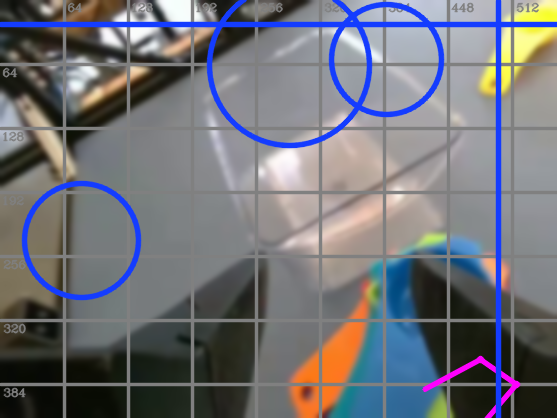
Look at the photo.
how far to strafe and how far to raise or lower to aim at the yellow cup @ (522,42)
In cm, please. 20.4 cm right and 8.0 cm up
